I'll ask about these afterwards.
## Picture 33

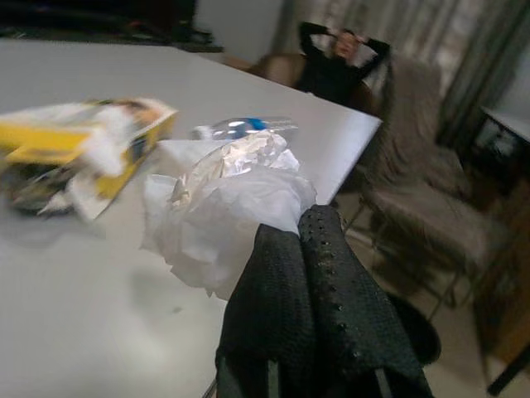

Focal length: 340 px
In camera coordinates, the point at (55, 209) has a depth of twenty-six centimetres.
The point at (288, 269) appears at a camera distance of seven centimetres.
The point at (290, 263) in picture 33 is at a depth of seven centimetres.
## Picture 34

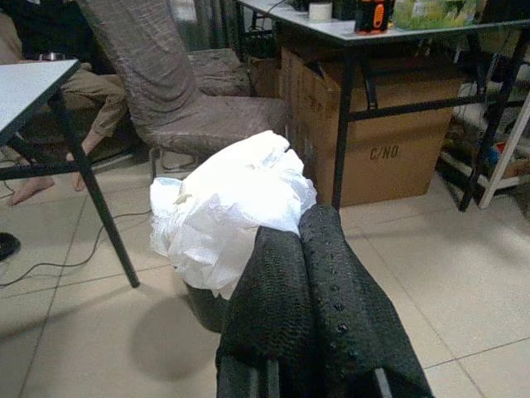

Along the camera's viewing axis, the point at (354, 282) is six centimetres out.
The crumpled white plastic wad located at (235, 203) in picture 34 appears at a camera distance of ten centimetres.
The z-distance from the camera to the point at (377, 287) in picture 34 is six centimetres.
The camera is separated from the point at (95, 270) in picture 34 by one hundred fourteen centimetres.
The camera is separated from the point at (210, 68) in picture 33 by eighty-four centimetres.
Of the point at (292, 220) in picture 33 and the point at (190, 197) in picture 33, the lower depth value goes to the point at (292, 220) in picture 33.
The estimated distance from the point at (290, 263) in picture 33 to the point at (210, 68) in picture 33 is eighty-six centimetres.
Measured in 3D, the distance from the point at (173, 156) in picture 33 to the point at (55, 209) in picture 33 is eleven centimetres.
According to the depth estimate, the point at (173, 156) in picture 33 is thirty-three centimetres from the camera.
